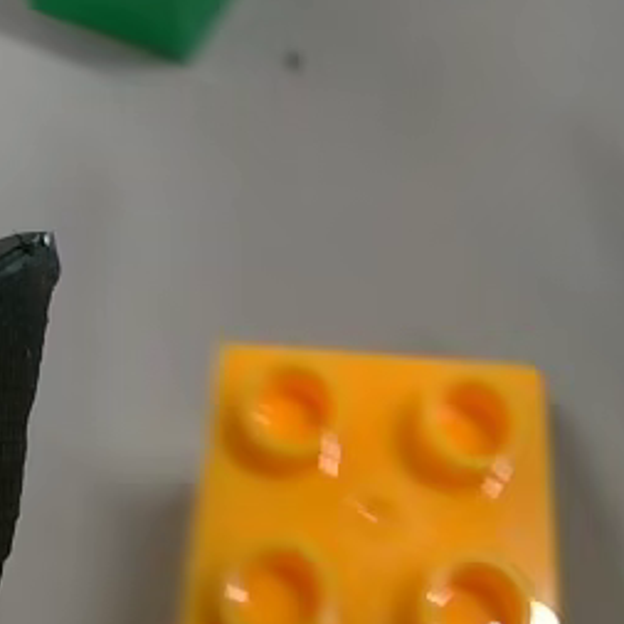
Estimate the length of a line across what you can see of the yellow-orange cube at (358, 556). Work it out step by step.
True size: about 3.4 cm
Edge pixels: (188, 545), (557, 569)
Apparent size = sqrt((557 - 188)^2 + (569 - 545)^2) = 370 px
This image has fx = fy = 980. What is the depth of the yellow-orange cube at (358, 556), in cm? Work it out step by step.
Depth = focal length * true size / apparent size = 980 * 3.4 / 370 = 9.0 cm
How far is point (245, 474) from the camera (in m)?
0.091
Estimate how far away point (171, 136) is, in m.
0.153
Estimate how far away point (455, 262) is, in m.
0.138
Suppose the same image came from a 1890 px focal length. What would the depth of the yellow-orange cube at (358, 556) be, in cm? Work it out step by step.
Depth = focal length * true size / apparent size = 1890 * 3.4 / 370 = 17.4 cm
